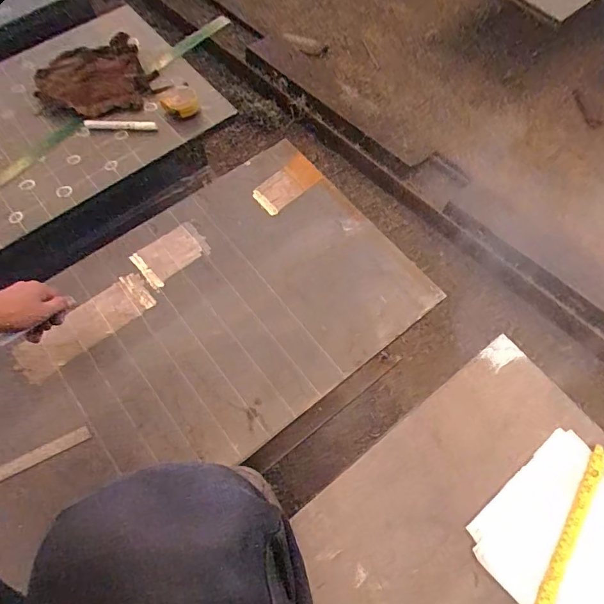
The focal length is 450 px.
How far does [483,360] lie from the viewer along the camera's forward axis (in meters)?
0.711

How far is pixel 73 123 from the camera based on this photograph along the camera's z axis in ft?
2.930

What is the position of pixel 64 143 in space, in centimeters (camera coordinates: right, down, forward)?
(-45.9, -30.7, 88.1)

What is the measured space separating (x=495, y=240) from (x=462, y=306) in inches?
9.93

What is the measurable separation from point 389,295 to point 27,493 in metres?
0.626

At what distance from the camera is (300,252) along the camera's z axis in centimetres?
83.9

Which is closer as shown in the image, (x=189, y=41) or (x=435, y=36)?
(x=189, y=41)

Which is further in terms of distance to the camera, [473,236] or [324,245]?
[473,236]

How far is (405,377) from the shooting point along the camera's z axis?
148.0cm

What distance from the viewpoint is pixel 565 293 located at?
1.474m

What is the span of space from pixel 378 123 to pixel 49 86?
139.4 centimetres

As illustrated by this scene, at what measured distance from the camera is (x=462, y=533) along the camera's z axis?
2.007 ft

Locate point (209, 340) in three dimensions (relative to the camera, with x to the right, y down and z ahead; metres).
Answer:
(-0.152, 0.062, 0.746)

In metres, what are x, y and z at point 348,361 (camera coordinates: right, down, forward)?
(0.073, 0.094, 0.719)

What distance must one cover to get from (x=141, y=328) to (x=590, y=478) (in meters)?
0.705

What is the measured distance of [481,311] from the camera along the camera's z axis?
1.606 m

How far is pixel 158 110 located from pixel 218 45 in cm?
89.0

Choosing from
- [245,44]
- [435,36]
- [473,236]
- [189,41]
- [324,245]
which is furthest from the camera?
[435,36]

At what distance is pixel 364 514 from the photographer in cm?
62.2

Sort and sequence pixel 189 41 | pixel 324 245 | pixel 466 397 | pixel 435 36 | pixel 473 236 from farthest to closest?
1. pixel 435 36
2. pixel 473 236
3. pixel 189 41
4. pixel 324 245
5. pixel 466 397

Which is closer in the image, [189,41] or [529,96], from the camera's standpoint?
[189,41]

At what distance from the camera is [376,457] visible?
647 millimetres

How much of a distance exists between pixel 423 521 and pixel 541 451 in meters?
0.200
